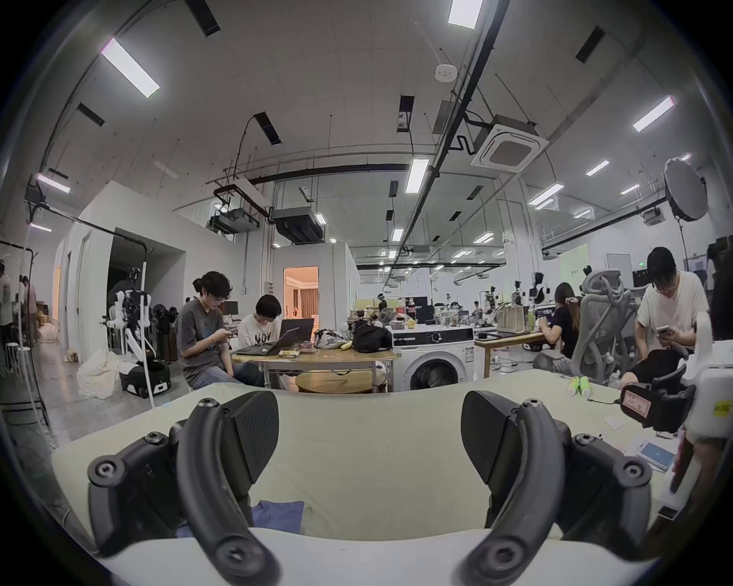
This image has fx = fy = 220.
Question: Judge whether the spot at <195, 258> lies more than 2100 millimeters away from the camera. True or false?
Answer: True.

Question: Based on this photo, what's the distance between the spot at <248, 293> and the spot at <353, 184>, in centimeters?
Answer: About 482.0 centimeters.

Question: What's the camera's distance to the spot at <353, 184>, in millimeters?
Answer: 6728 millimeters from the camera.

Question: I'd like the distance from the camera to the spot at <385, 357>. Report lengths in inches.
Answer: Roughly 46.1 inches.

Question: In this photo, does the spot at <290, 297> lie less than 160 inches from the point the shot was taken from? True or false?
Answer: False.

